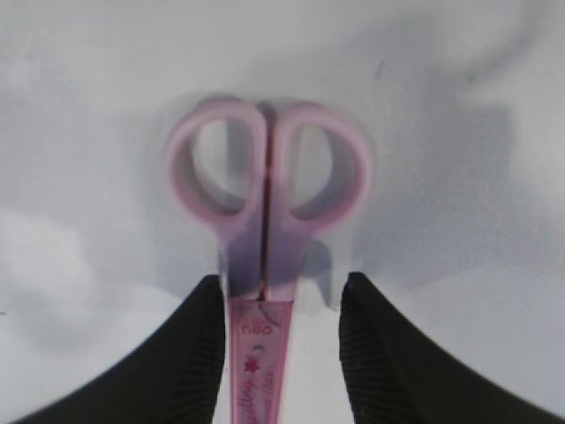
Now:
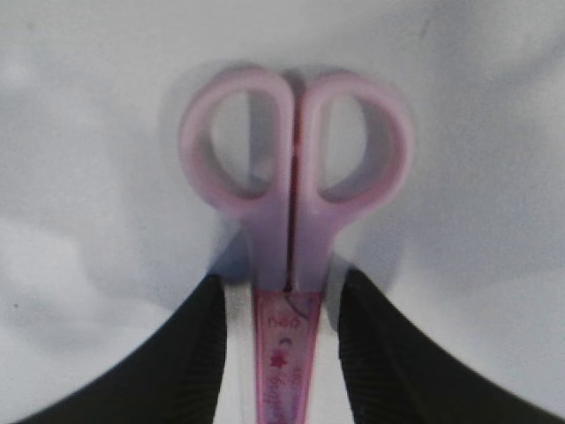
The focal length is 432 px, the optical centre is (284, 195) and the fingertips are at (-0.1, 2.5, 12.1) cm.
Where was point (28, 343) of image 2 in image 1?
[25, 339]
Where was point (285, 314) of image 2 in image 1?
[258, 322]
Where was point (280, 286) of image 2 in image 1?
[254, 295]
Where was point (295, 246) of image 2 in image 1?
[268, 258]
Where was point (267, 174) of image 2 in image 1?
[242, 193]
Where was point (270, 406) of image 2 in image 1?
[244, 410]
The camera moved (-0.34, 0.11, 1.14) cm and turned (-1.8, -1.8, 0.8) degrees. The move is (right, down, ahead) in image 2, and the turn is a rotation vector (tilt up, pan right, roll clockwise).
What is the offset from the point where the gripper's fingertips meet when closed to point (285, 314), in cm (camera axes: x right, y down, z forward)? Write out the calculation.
Same point in image 1: (258, 322)
Lens distortion: small
With the camera's turn undone = (258, 322) rotated by (1.8, 1.8, -0.8) degrees = (273, 307)
Shift in x = 273 − 285 = -12 px
Pixels from centre = 273 − 284 = -11 px
Depth = (focal length × move right − pixels from centre × move ahead) / shift = (432 × (-0.34) − (-11) × 1.14) / (-12) = (-146.88 − (-12.54)) / (-12) = -134.34 / (-12) = 11.2 cm
Right of the camera = (x − centre x) × depth / focal length = (285 − 284) × 11.2 / 432 = 0.0 cm
Down from the camera = (y − centre y) × depth / focal length = (314 − 195) × 11.2 / 432 = 3.1 cm
From the fingertips = (right, down, depth) − fingertips = (0.0, 3.1, 11.2) − (-0.1, 2.5, 12.1) = (0.1, 0.6, -0.9) cm
Between the fingers? yes
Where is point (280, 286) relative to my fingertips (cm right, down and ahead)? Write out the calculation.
Same point in image 1: (254, 295)
Lens distortion: small
With the camera's turn undone = (254, 295) rotated by (1.8, 1.8, -0.8) degrees = (269, 281)
Shift in x = 269 − 280 = -11 px
Pixels from centre = 269 − 284 = -15 px
Depth = (focal length × move right − pixels from centre × move ahead) / shift = (432 × (-0.34) − (-15) × 1.14) / (-11) = (-146.88 − (-17.1)) / (-11) = -129.78 / (-11) = 11.8 cm
Right of the camera = (x − centre x) × depth / focal length = (280 − 284) × 11.8 / 432 = -0.1 cm
Down from the camera = (y − centre y) × depth / focal length = (286 − 195) × 11.8 / 432 = 2.5 cm
From the fingertips = (right, down, depth) − fingertips = (-0.1, 2.5, 11.8) − (-0.1, 2.5, 12.1) = (0.0, 0.0, -0.3) cm
Between the fingers? yes
